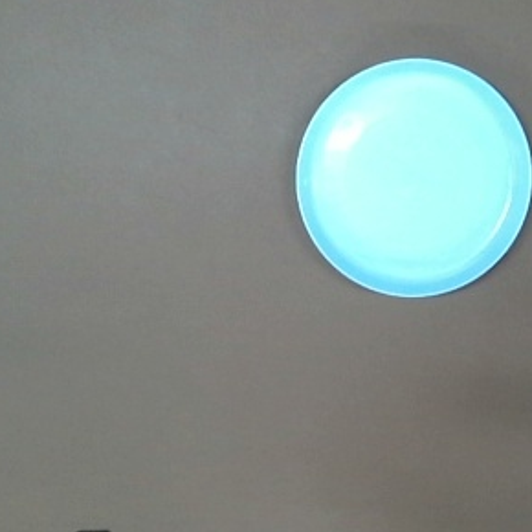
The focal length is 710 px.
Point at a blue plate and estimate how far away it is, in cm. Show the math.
Pixel: (411, 164)
Edges: (413, 59), (413, 296)
Size in pixels = 296 - 59 = 237 px
Physical size ≈ 18.5 cm
Distance = focal length * physical size / size in pixels = 710 * 18.5 / 237 = 55.4 cm
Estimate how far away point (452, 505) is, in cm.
61.9
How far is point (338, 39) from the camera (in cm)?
56.2
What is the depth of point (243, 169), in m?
0.585
